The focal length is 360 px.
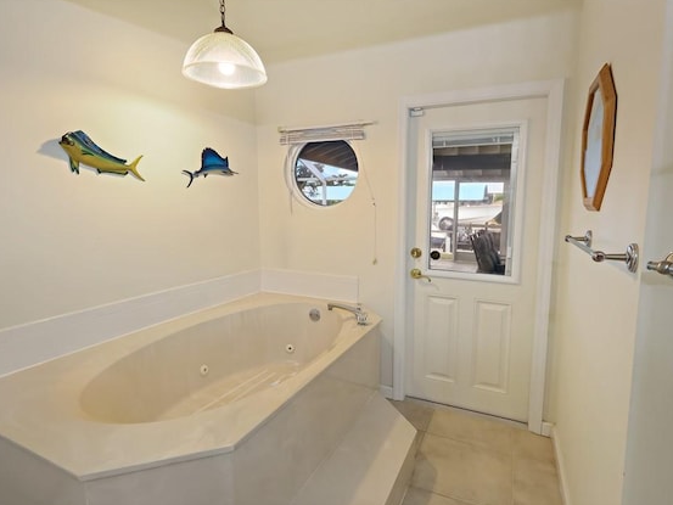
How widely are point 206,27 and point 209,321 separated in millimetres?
1751

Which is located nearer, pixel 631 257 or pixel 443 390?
pixel 631 257

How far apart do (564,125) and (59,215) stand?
2.56 metres

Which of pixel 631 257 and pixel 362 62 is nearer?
pixel 631 257

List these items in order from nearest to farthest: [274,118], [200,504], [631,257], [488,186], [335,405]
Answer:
[631,257] → [200,504] → [335,405] → [488,186] → [274,118]

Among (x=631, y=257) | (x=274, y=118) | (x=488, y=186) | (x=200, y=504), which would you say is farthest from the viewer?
(x=274, y=118)

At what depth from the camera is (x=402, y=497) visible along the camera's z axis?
167cm

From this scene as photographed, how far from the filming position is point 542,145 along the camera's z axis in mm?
2030

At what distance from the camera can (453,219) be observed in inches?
90.5

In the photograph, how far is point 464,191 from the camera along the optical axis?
2257 millimetres

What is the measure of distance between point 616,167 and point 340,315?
5.58ft

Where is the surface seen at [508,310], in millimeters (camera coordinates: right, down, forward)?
(1055, 360, 2209)

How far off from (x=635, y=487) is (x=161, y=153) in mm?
2395

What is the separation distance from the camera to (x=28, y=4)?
4.86 feet

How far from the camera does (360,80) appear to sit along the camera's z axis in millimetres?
2372

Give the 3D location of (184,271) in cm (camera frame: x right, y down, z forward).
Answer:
(-97, 12, 228)

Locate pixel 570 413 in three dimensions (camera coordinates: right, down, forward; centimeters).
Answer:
(108, 74, 166)

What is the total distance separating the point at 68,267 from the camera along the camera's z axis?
66.6 inches

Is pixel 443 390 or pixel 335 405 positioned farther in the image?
pixel 443 390

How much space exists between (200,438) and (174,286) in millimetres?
1307

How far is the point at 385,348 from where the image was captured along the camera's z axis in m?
2.52

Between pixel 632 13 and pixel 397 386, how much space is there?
2236mm

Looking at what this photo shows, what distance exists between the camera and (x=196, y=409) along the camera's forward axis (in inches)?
78.9
